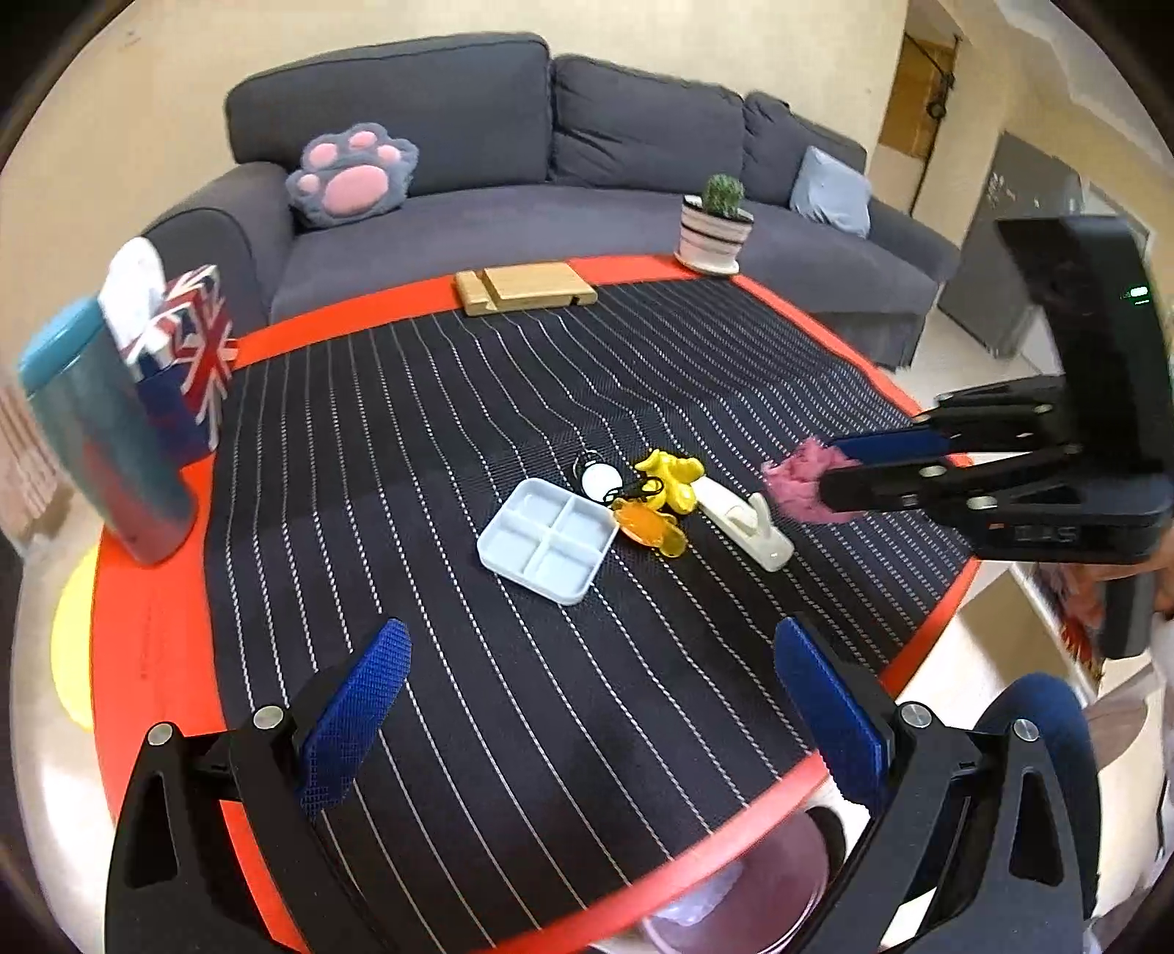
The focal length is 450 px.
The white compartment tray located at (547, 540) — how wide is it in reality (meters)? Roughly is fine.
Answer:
Around 0.06 meters, I'd say.
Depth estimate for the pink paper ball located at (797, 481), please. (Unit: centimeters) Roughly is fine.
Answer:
18 centimeters.
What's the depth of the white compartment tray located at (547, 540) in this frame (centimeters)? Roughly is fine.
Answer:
It's about 22 centimeters away.
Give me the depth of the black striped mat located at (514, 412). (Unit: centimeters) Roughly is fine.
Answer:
29 centimeters.
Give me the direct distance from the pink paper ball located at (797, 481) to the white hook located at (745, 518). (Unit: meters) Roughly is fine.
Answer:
0.07 meters or so.
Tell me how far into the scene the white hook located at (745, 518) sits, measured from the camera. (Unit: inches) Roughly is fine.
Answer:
Depth: 10 inches.
